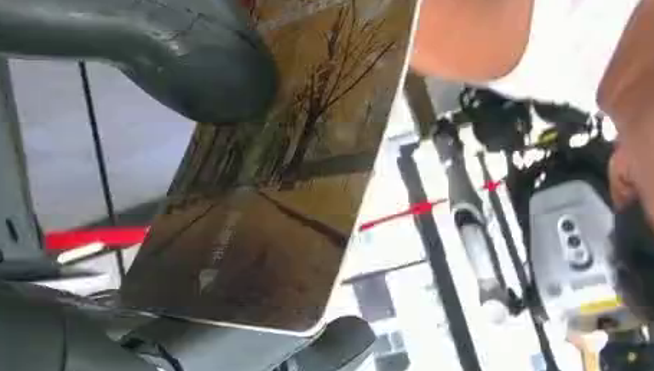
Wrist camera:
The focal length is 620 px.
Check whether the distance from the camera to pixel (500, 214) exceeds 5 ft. yes
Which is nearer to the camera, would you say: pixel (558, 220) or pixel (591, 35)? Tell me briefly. Between pixel (558, 220) and pixel (591, 35), the one more in the foreground is pixel (591, 35).
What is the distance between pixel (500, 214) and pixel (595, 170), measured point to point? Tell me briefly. Pixel (595, 170) lies at a distance from pixel (500, 214) of about 0.9 ft.
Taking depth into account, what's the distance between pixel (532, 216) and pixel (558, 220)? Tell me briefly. The distance separating pixel (532, 216) and pixel (558, 220) is roughly 0.2 ft.
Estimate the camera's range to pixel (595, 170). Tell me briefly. The estimated depth of pixel (595, 170) from the camera is 5.7 ft.
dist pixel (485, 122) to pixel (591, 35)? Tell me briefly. Measured point to point, pixel (485, 122) and pixel (591, 35) are 3.9 ft apart.
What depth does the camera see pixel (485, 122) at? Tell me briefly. From where the picture was taken, pixel (485, 122) is about 6.0 ft away.
